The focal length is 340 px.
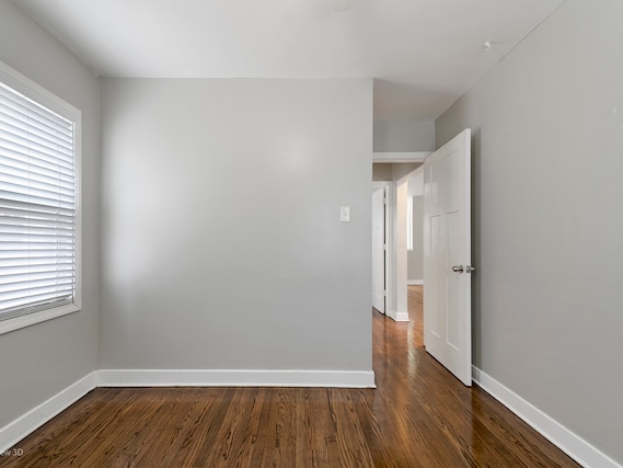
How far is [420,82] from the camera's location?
287 centimetres

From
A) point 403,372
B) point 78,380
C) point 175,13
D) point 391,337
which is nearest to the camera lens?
point 175,13

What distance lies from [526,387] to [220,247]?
2.33 metres

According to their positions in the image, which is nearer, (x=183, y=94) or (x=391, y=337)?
(x=183, y=94)

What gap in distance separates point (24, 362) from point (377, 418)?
2.14m

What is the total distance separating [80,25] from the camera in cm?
204

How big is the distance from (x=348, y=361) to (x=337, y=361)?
9 cm

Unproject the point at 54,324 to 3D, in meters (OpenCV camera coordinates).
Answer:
(-1.67, 0.59, 2.14)

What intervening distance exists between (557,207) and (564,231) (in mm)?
146

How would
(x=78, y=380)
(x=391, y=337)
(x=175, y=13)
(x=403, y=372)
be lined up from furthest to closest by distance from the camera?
(x=391, y=337), (x=403, y=372), (x=78, y=380), (x=175, y=13)

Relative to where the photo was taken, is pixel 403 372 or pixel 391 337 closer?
pixel 403 372

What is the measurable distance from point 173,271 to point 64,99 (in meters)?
1.41

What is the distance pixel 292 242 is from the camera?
272cm

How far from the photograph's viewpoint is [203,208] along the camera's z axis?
2.69 m

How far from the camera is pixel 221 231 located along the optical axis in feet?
8.85

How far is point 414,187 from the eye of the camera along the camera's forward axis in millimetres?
8265

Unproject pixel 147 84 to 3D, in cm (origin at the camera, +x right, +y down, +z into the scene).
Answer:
(-132, -120, 269)

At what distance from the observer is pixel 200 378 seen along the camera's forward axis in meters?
2.66

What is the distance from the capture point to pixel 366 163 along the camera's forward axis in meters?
2.72

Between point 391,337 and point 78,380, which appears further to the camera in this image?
point 391,337

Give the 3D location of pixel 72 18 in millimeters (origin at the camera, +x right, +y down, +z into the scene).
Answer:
(-1424, -1284, 1973)

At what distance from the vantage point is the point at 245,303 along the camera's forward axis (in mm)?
2703

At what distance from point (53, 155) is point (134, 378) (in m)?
1.75
